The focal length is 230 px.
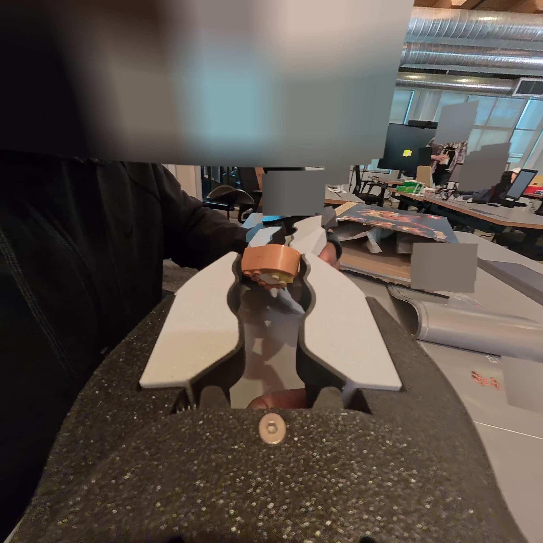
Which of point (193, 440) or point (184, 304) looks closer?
point (193, 440)

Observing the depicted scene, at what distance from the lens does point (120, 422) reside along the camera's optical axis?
0.054 metres

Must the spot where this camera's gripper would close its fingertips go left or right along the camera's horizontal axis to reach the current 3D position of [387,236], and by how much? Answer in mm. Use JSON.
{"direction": "right", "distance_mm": 316}

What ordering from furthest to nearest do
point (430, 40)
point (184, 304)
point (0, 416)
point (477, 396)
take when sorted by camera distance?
point (430, 40) > point (477, 396) > point (0, 416) > point (184, 304)

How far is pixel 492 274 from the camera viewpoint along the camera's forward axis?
47.6cm

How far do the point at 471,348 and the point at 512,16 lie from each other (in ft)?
18.793

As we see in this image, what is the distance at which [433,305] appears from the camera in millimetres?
286

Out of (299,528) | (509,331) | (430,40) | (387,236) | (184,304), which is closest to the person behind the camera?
(299,528)

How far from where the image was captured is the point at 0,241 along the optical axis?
5.56 inches

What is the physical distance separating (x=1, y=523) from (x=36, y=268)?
5.93 inches

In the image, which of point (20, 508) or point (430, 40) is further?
point (430, 40)

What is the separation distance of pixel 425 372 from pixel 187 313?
79mm

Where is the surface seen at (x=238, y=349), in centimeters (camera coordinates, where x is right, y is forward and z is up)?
(-1.0, 7.1, -2.5)

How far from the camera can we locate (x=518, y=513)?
5.60 inches

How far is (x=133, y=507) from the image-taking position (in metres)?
0.039

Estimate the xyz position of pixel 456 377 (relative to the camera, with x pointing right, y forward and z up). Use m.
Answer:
(0.185, 0.228, -0.106)

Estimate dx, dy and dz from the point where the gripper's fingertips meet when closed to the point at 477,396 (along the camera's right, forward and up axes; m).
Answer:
(0.193, 0.068, -0.126)

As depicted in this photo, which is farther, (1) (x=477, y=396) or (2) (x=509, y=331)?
(2) (x=509, y=331)

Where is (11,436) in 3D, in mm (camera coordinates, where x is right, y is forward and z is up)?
(-157, 138, -100)

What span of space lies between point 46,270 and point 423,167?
12.779 ft

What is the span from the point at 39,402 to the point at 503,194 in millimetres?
4206

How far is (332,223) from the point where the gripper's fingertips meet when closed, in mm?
91

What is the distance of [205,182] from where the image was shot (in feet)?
13.217

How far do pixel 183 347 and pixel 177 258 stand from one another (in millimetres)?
397

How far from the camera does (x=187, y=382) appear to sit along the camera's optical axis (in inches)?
2.44

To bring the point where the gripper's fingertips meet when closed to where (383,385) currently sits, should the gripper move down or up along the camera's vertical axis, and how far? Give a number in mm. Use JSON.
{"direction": "down", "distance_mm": 41}

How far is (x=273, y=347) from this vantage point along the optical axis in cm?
25.2
